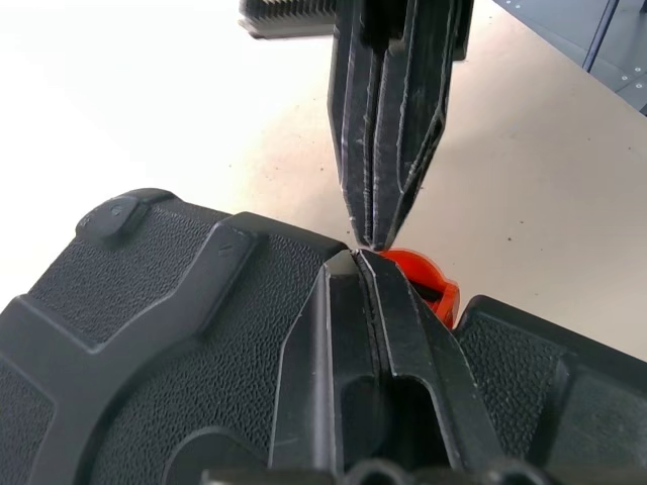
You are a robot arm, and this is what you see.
Which is the more distant of the latch at column 420, row 278 and point column 408, row 37?
(A) point column 408, row 37 (B) the latch at column 420, row 278
=> B
Give me the depth of point column 391, row 164.
(A) 4 centimeters (B) 9 centimeters
=> B
Estimate the real-world distance between point column 388, row 190 and the latch at column 420, row 278.
(A) 3 centimeters (B) 2 centimeters
=> A
Does the gap between the lens and point column 292, row 348 exceed 4 centimeters?
(A) Yes (B) No
=> A
Please estimate how far point column 439, row 373 lies from point column 81, row 455.
(A) 2 centimeters (B) 9 centimeters (C) 4 centimeters
=> B
